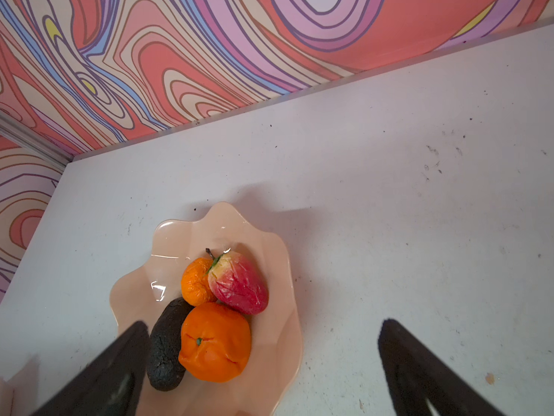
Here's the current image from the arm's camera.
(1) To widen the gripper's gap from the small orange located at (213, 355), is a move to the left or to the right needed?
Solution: right
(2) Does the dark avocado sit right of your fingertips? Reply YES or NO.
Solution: NO
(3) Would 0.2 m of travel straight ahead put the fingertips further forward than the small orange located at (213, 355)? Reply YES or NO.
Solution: YES
